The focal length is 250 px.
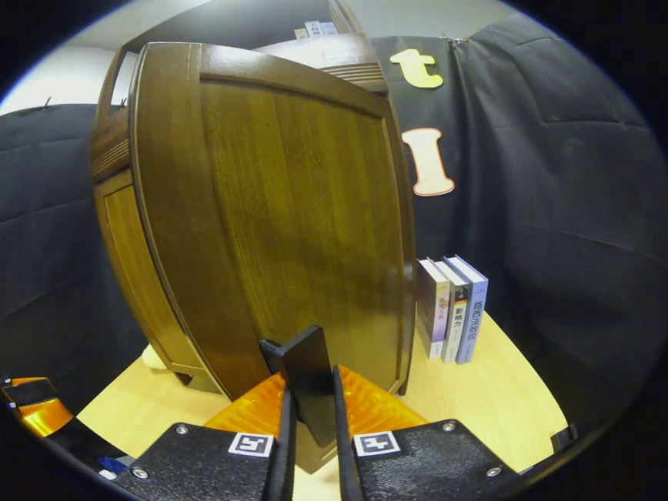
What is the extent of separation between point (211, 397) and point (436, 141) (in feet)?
3.92

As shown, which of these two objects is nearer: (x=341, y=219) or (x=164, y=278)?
(x=164, y=278)

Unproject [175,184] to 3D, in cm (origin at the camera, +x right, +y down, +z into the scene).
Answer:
(-7.3, -3.6, 9.3)

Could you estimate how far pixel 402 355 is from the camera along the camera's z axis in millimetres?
365

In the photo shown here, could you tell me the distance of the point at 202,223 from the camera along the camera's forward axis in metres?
0.11

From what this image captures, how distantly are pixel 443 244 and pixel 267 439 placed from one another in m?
0.98

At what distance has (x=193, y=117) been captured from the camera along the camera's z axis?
0.09m

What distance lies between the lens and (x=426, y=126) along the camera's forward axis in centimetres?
80.4

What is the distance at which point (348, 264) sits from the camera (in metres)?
0.21

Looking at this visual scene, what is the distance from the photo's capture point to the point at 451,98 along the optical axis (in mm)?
753

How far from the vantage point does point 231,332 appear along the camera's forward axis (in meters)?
0.12

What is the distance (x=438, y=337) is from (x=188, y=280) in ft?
1.80

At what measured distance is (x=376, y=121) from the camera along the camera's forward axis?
245mm

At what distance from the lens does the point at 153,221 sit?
0.09 m

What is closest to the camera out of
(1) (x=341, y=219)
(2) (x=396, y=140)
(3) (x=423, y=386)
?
(1) (x=341, y=219)

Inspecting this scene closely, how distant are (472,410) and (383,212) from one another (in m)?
0.46

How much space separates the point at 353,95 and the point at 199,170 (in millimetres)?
185

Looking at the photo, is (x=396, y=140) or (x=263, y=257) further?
(x=396, y=140)

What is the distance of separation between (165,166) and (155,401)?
0.71m

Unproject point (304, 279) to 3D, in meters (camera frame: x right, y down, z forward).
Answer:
(-0.021, 0.023, 0.170)

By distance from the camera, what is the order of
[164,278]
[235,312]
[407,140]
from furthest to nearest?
1. [407,140]
2. [235,312]
3. [164,278]

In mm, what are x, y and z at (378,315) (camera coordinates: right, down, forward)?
(52, 85, 273)
